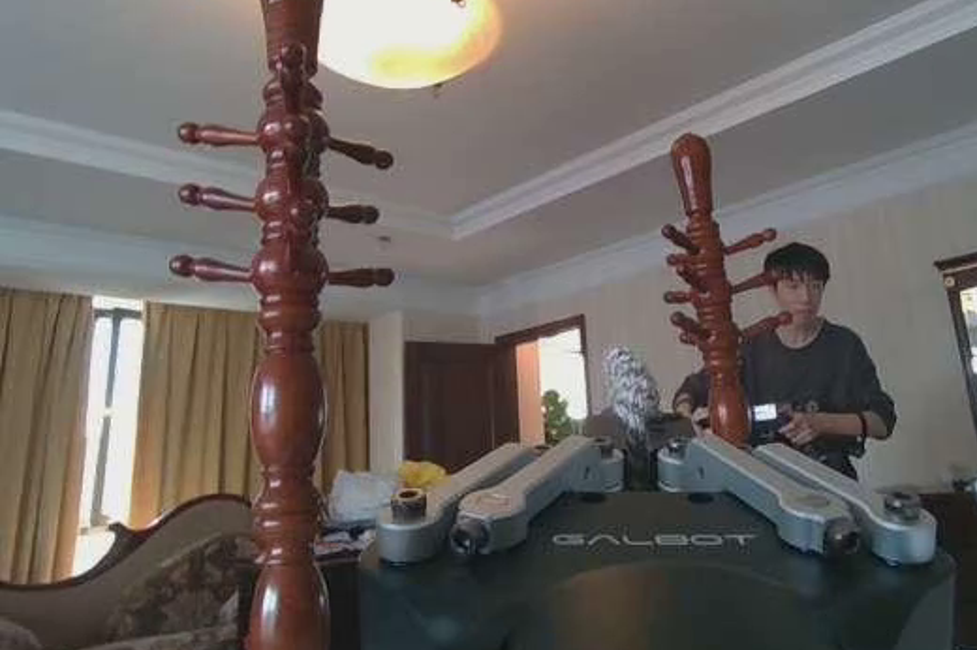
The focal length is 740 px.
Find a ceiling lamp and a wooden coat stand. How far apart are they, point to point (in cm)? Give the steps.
Ceiling lamp: at (406, 19), depth ≈ 186.9 cm
Wooden coat stand: at (716, 333), depth ≈ 150.5 cm
Offset in the image plane ≈ 105.3 cm
Depth offset = 186.9 − 150.5 = 36.4 cm
Total distance = √(offset in the image plane² + depth offset²) = √(105.3² + 36.4²) = 111.4 cm
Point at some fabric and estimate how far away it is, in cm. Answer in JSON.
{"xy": [44, 327], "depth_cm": 423.4}
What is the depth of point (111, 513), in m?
4.342
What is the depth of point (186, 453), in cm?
460.2
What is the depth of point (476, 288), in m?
5.870
